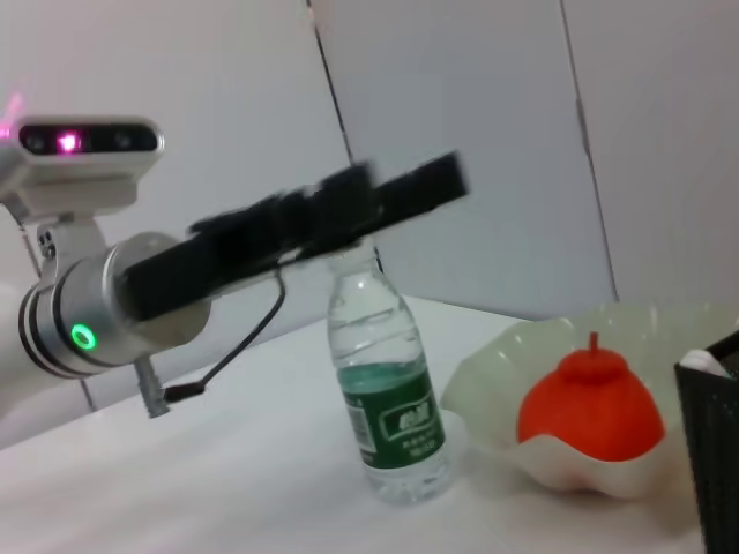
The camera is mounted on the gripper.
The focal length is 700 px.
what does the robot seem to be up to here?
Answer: it looks like a robot arm is grabbing or handling a plastic bottle by its top.
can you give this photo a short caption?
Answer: a robot arm reaches over a white table with a green-labelled bottle and a red object in a pale bowl.
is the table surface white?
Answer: yes, it's white
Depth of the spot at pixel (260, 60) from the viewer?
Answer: Approx. 878 mm
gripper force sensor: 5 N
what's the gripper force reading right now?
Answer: the gripper force sensor reads 5 N.
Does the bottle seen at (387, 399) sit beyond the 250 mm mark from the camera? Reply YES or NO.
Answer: YES
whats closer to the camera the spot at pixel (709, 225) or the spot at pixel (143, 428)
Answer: The spot at pixel (709, 225)
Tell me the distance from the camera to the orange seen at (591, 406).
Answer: Approx. 410 mm
